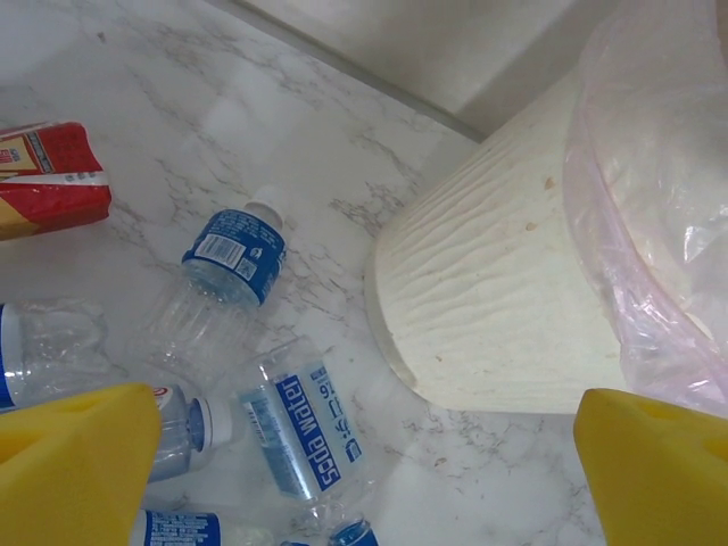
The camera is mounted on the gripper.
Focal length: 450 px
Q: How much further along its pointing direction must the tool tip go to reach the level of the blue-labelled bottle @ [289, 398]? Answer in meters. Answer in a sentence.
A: Along the tool axis, the blue-labelled bottle @ [289, 398] sits beyond the tool tip by 0.143 meters.
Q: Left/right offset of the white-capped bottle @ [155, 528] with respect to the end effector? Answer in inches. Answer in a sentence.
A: The sideways correction needed to align the end effector with the white-capped bottle @ [155, 528] is 4.5 inches to the left.
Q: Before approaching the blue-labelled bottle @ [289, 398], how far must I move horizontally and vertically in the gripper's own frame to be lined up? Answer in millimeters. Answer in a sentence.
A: The in-plane displacement from the gripper axis to the blue-labelled bottle @ [289, 398] amounts to 51 millimeters to the left and 143 millimeters down.
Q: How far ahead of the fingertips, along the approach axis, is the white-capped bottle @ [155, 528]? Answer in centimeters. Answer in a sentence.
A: Along the tool axis, the white-capped bottle @ [155, 528] sits beyond the tool tip by 6.8 centimeters.
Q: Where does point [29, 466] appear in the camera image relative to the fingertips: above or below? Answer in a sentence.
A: In the camera image, point [29, 466] is below the fingertips.
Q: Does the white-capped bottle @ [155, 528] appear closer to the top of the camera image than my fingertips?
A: No.
